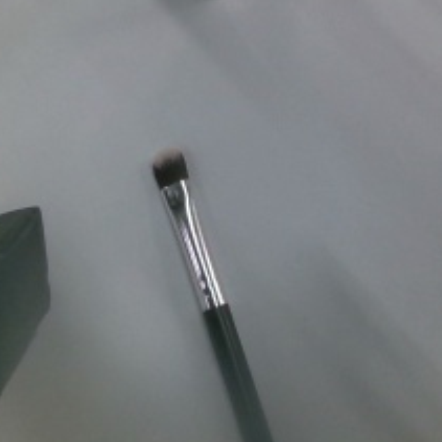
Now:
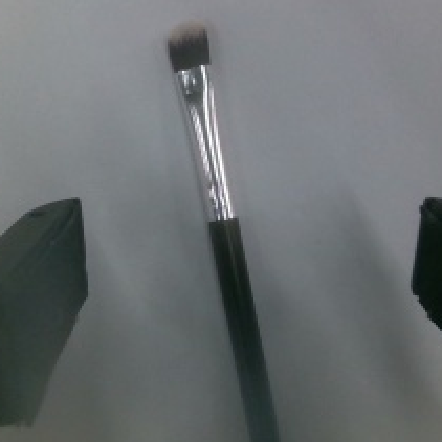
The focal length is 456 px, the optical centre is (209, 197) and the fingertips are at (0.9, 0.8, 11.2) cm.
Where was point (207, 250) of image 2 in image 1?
[202, 332]
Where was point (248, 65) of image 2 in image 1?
[220, 176]
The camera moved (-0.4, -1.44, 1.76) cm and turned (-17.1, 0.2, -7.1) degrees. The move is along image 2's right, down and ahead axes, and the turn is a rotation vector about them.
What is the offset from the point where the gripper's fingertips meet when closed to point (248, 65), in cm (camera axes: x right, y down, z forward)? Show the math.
In image 1: (220, 176)
Lens distortion: small
With the camera's turn undone = (220, 176) rotated by (17.1, -0.2, 7.1) degrees = (231, 35)
Disparity in y = 35 - 65 = -30 px
Pixels from centre = 35 - 197 = -162 px
Depth = (focal length * move down - pixels from centre * move ahead) / disparity = (456 * (-1.44) - (-162) * 1.76) / (-30) = (-656.64 - (-285.12)) / (-30) = -371.52 / (-30) = 12.4 cm
Right of the camera = (x - centre x) * depth / focal length = (248 - 209) * 12.4 / 456 = 1.1 cm
Down from the camera = (y - centre y) * depth / focal length = (65 - 197) * 12.4 / 456 = -3.6 cm
Offset = (right, down, depth) - fingertips = (1.1, -3.6, 12.4) - (0.9, 0.8, 11.2) = (0.2, -4.4, 1.2) cm
Between the fingers? no
